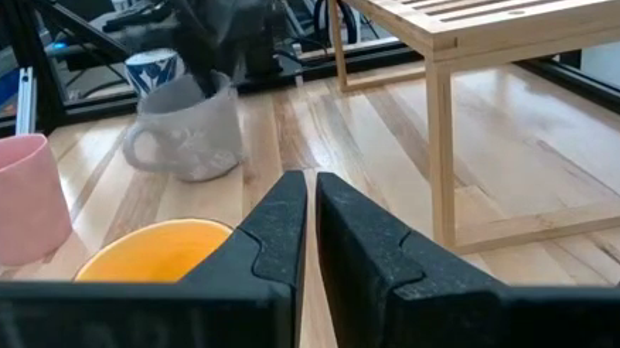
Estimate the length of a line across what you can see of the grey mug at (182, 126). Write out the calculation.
True size ~ 12.0 cm
Edges: (182, 74), (182, 180)
Apparent size = 180 - 74 = 106 px
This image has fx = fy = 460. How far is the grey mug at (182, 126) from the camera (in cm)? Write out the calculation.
Distance from the camera = focal length * true size / apparent size = 460 * 12.0 / 106 = 52.1 cm
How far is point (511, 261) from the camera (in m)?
0.32
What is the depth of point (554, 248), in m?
0.32
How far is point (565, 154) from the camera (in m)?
0.43
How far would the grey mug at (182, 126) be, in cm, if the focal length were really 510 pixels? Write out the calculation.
Distance from the camera = focal length * true size / apparent size = 510 * 12.0 / 106 = 57.7 cm
